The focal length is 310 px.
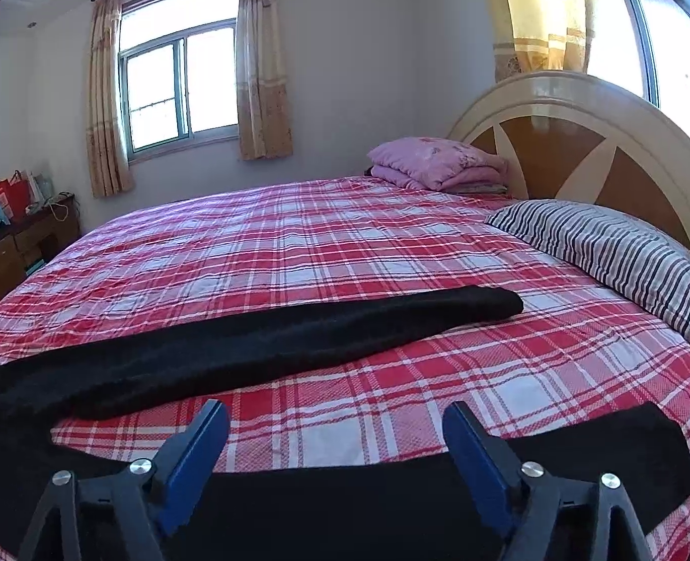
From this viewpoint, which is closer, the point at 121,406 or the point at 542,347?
the point at 121,406

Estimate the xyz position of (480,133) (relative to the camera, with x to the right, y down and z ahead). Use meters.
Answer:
(0.645, -0.718, 1.269)

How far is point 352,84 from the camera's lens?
6.429ft

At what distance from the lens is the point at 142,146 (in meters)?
1.916

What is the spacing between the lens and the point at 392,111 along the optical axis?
208.2 cm

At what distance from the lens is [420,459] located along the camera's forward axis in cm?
17.6

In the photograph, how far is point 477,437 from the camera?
84 millimetres

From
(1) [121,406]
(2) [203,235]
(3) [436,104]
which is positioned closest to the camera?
(1) [121,406]

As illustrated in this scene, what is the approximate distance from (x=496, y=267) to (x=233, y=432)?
1.605 feet

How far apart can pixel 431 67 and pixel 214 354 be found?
84.97 inches

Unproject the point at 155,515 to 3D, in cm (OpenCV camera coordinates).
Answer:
(-4.6, 5.5, 4.8)

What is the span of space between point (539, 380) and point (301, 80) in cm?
231.8

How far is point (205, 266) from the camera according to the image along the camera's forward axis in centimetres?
55.8

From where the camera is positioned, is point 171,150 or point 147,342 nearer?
point 147,342

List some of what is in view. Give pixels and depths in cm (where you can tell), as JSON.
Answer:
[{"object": "folded pink blanket", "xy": [437, 165], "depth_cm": 104.0}, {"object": "red plaid bed", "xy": [331, 233], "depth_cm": 68.2}, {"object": "striped pillow", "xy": [613, 253]}, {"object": "curved headboard", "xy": [583, 137]}]

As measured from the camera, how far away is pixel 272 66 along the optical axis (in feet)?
5.707

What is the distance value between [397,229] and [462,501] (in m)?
0.611

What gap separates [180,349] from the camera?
32.6 centimetres
